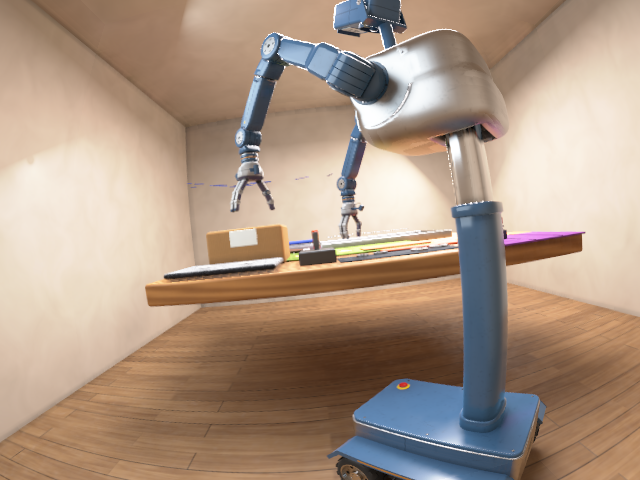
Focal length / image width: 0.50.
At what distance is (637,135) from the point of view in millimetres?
1338

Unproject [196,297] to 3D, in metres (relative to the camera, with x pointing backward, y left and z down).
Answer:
(-1.205, 0.498, 0.232)

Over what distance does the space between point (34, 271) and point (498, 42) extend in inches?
169.12

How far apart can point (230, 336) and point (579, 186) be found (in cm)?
341.1

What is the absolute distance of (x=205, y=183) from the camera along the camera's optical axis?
416.6 cm

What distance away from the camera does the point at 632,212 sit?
1511mm

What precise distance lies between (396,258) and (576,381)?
3.776 feet

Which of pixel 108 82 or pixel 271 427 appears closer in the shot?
pixel 271 427

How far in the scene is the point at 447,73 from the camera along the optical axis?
1.986ft

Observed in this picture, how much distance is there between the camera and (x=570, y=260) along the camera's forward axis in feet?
7.514

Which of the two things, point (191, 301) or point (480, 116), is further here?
point (191, 301)

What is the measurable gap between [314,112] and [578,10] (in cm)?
346.4

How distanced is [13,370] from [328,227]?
12.242ft

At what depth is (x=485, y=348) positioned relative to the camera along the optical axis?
0.679m

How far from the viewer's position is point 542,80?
224.0 cm

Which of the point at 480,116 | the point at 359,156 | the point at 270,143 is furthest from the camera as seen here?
the point at 270,143

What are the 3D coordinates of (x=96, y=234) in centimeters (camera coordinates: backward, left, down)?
(-206.2, 174.5, -4.3)

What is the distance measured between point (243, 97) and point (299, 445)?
11.915 feet

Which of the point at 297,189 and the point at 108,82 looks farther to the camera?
the point at 297,189

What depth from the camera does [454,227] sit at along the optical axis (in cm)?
424.2

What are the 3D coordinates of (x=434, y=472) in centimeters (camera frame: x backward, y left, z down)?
(-63.9, -29.9, 60.7)

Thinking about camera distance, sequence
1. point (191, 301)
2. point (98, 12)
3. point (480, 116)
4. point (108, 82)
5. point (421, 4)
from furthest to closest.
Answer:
1. point (108, 82)
2. point (421, 4)
3. point (98, 12)
4. point (191, 301)
5. point (480, 116)

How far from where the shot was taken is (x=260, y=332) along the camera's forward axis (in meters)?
2.830
